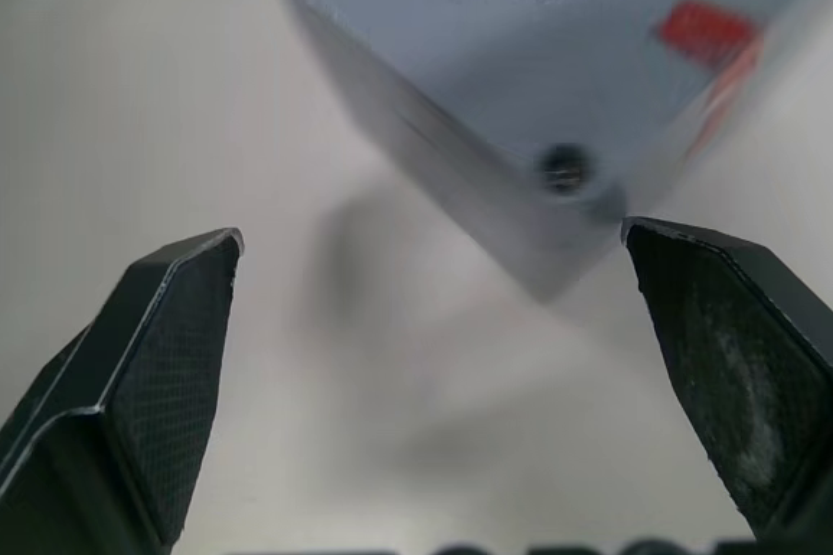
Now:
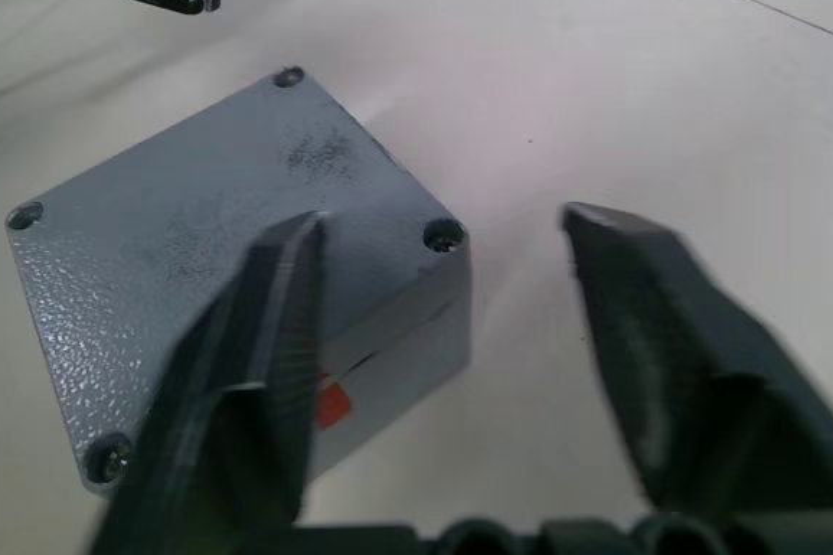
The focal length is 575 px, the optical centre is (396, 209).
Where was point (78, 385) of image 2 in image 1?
moved
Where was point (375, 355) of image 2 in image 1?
moved
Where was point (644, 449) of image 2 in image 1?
on the gripper
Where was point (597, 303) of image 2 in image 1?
on the gripper
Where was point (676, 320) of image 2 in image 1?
on the gripper
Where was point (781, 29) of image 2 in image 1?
out of view
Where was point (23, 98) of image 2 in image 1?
out of view
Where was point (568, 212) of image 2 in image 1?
on the gripper
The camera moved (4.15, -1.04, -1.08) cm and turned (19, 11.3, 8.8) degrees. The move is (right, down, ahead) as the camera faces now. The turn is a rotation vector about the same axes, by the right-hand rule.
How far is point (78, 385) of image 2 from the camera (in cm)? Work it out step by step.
In image 1: it moved, so can't triangulate
Estimated depth ~ 9.7 cm
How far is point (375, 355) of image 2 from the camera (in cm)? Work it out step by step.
In image 1: it moved, so can't triangulate
Estimated depth ~ 10.9 cm
